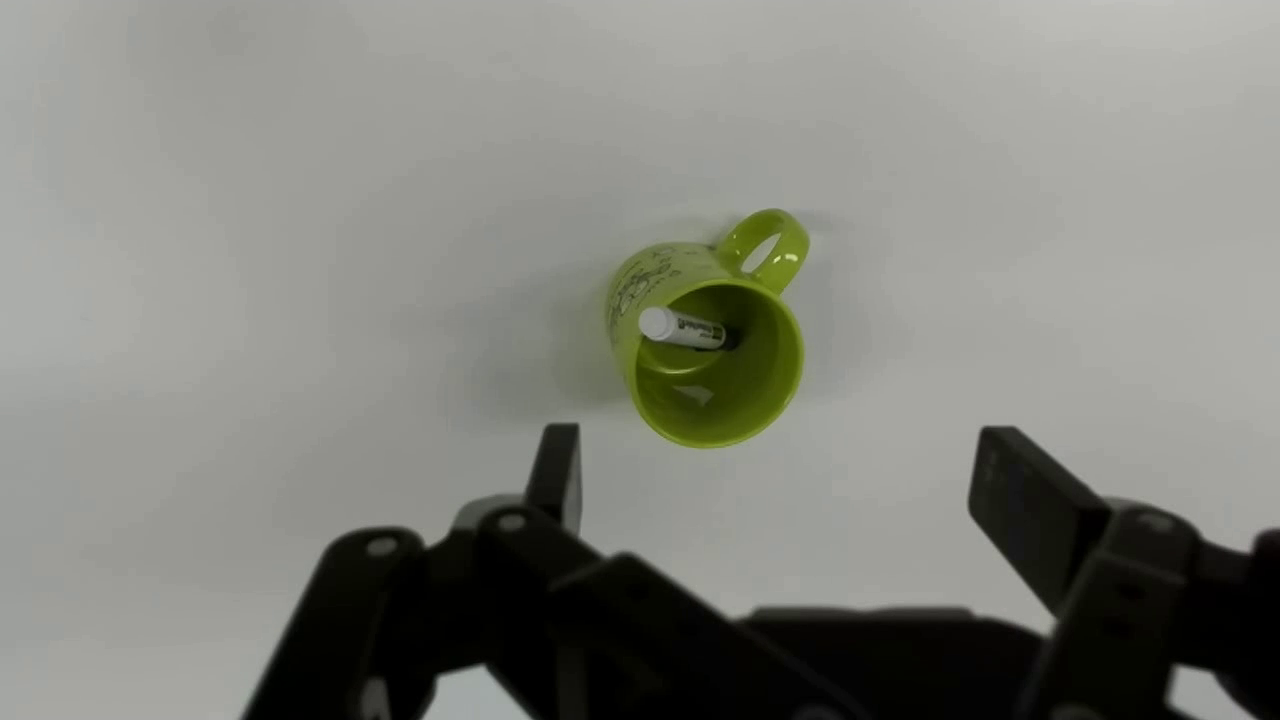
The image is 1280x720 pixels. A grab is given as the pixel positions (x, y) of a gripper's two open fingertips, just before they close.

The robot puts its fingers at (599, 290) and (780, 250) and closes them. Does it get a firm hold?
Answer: No

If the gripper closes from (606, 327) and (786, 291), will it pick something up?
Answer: Yes

